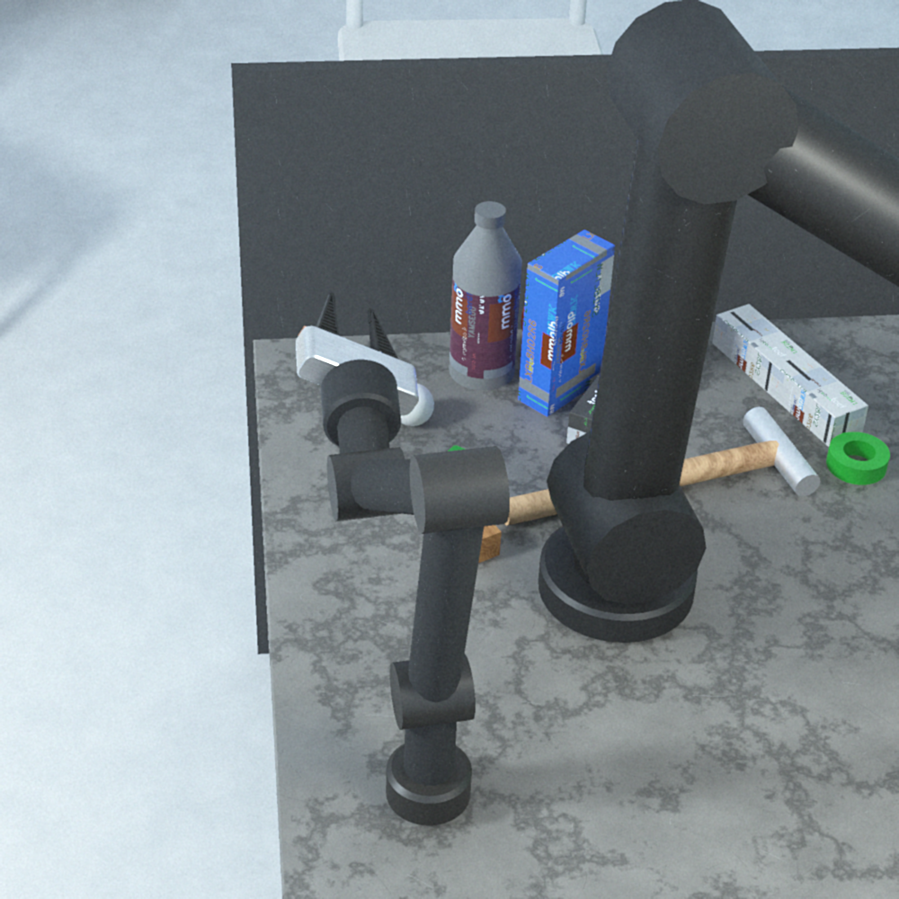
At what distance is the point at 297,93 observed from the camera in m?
2.152

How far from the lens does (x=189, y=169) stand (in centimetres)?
372.1

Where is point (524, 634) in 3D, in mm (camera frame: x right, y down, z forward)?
(66, 163, 1679)

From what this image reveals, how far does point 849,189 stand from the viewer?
1.402 m

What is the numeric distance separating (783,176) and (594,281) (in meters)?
0.479

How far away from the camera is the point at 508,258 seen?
186.6 centimetres

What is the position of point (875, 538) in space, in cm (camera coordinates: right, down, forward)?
(40.1, 8.3, 179.3)

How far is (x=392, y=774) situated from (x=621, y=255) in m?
0.447

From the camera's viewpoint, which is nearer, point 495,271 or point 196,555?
point 495,271

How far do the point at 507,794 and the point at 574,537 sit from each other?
9.25 inches

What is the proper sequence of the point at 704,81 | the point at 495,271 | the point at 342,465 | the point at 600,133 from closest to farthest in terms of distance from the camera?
the point at 704,81
the point at 342,465
the point at 495,271
the point at 600,133

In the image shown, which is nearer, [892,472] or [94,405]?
[892,472]

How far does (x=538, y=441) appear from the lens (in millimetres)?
1887

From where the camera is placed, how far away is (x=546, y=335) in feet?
6.107

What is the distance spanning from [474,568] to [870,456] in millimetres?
698

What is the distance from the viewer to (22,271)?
343.2 centimetres

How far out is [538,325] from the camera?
1862mm
